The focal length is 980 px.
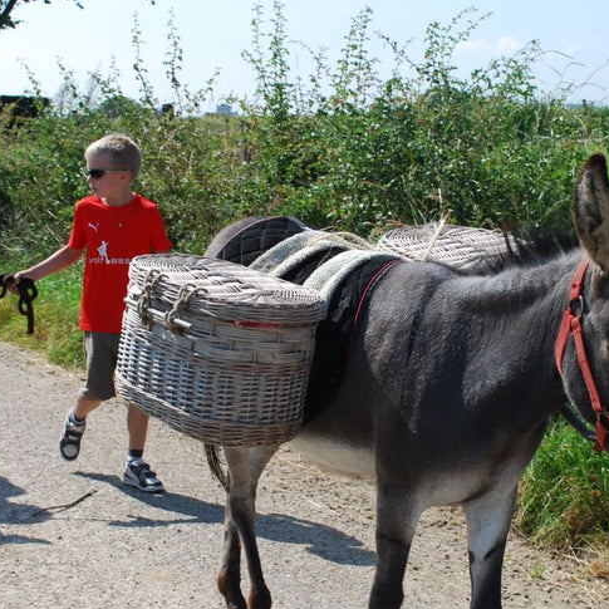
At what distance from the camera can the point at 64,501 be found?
510 cm

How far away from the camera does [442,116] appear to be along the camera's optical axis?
679 cm

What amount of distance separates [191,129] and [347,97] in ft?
7.78

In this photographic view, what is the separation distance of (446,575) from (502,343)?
183 centimetres

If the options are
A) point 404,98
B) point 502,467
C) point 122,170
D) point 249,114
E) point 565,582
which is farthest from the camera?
point 249,114

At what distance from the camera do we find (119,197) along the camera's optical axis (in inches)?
216

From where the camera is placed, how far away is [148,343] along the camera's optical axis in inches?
134

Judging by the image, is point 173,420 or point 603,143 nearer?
point 173,420

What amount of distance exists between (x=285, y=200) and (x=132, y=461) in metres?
2.93

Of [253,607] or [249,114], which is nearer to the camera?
[253,607]

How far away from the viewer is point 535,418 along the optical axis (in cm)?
288

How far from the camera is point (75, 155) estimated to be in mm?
10291

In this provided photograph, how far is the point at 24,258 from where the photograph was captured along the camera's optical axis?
413 inches

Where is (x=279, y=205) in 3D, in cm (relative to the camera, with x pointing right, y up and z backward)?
(-20, 78, -776)

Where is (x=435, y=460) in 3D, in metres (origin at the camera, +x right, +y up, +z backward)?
(0.39, -0.47, -2.95)

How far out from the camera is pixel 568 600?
4128 mm

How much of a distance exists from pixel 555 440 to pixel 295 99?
4.10 meters

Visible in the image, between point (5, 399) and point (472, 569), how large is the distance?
4683 mm

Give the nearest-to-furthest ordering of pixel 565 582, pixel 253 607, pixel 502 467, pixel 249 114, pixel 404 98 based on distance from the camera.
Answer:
pixel 502 467
pixel 253 607
pixel 565 582
pixel 404 98
pixel 249 114

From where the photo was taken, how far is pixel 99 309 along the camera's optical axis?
18.1 feet

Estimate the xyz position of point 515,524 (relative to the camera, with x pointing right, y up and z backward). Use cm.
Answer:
(103, -107, -481)

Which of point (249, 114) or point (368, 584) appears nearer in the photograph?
point (368, 584)

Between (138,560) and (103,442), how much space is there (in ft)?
6.22
